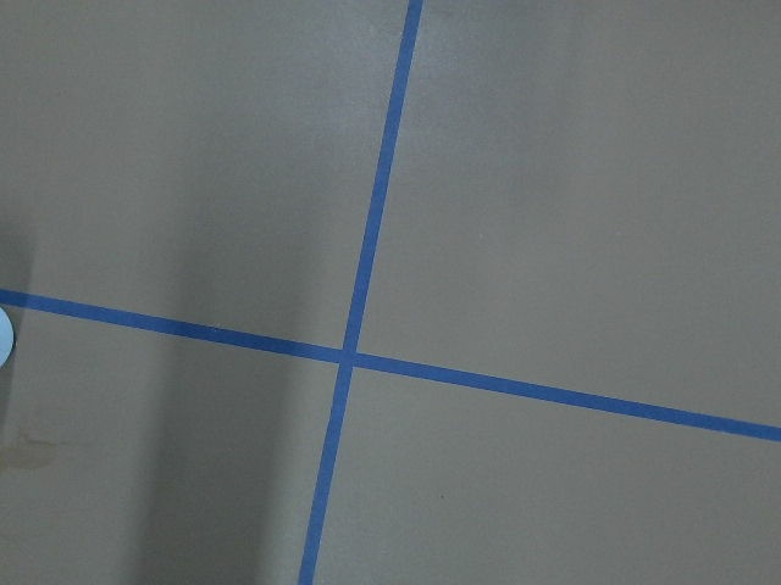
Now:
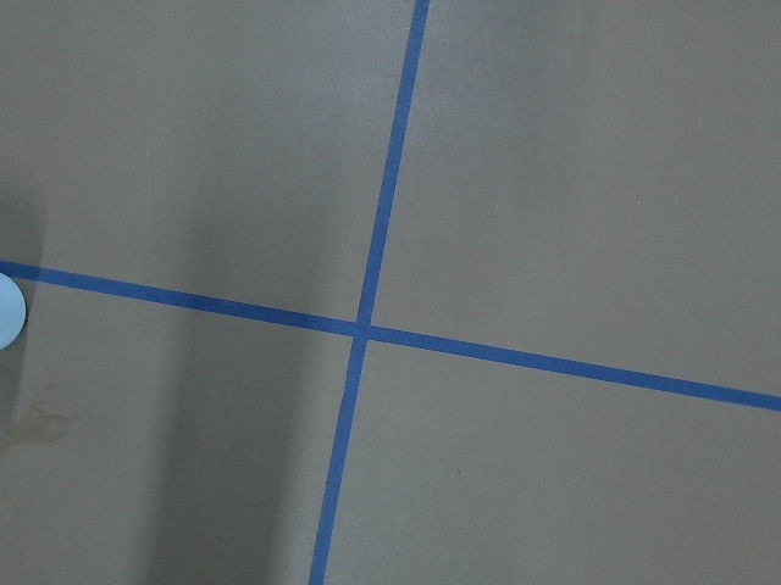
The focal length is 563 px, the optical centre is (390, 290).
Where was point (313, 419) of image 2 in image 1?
[298, 446]
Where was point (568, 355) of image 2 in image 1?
[550, 382]
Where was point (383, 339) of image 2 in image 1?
[369, 366]
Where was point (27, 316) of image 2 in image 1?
[14, 343]
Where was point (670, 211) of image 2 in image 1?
[651, 241]
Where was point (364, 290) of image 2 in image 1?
[350, 318]
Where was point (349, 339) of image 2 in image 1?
[335, 366]
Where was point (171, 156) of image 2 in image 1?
[160, 184]
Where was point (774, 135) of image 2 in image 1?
[752, 168]
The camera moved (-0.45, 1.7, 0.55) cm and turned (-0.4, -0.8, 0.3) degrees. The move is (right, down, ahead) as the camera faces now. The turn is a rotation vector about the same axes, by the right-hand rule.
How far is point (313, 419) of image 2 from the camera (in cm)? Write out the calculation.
In image 1: (298, 446)
Lens distortion: small
Corrected for the turn = (298, 446) rotated by (0.4, 0.8, -0.3) degrees = (307, 442)
Shift in y = 442 - 419 = 23 px
Pixels from centre = 442 - 290 = 152 px
Depth = (focal length * move down - pixels from centre * move ahead) / shift = (563 * 1.7 - 152 * 0.55) / 23 = (957.1 - 83.6) / 23 = 873.5 / 23 = 38.0 cm
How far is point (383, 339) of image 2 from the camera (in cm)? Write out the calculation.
In image 1: (369, 366)
Lens distortion: small
Corrected for the turn = (369, 366) rotated by (0.4, 0.8, -0.3) degrees = (377, 362)
Shift in y = 362 - 339 = 23 px
Pixels from centre = 362 - 290 = 72 px
Depth = (focal length * move down - pixels from centre * move ahead) / shift = (563 * 1.7 - 72 * 0.55) / 23 = (957.1 - 39.6) / 23 = 917.5 / 23 = 39.9 cm
